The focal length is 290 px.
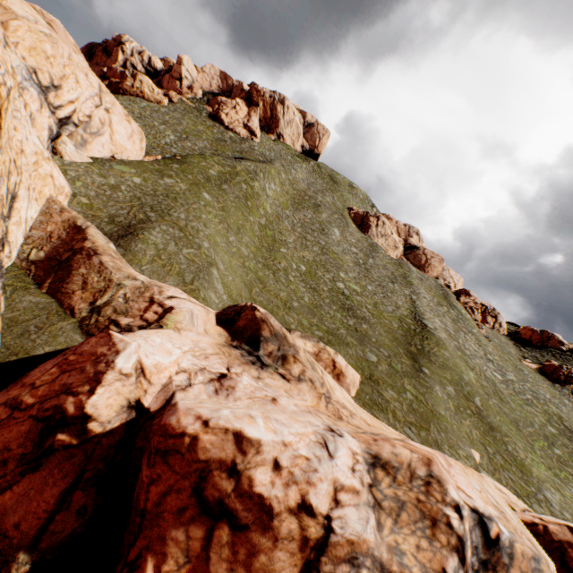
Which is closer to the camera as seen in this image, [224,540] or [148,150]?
[224,540]

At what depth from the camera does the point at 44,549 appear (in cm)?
720

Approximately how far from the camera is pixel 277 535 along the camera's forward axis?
7.35 metres

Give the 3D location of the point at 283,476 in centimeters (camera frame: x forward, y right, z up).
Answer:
(797, -9, -529)

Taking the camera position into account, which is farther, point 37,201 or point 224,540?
point 37,201

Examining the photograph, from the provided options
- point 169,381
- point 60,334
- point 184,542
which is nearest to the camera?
point 184,542

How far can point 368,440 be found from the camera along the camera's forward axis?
11.4 m

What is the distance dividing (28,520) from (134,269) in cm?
1399

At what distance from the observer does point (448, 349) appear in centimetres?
3481

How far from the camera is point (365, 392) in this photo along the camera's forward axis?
74.6ft

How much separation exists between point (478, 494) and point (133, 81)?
271 feet

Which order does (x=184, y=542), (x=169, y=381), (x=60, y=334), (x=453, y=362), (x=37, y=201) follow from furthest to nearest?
(x=453, y=362), (x=37, y=201), (x=60, y=334), (x=169, y=381), (x=184, y=542)

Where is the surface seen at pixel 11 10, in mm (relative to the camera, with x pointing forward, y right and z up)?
(18250, -17537, 17594)

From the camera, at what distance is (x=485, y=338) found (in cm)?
5066

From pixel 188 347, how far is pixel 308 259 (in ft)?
91.7

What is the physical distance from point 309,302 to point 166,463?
2484 centimetres

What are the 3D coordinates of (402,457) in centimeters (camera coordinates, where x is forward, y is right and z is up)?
(1056, 427, -632)

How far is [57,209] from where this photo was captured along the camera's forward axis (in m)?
18.6

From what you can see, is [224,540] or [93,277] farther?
[93,277]

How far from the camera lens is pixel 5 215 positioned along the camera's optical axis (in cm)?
1379

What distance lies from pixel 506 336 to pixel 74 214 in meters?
75.9

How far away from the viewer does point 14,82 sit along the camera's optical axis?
12.8 metres

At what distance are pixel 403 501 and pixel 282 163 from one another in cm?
6700
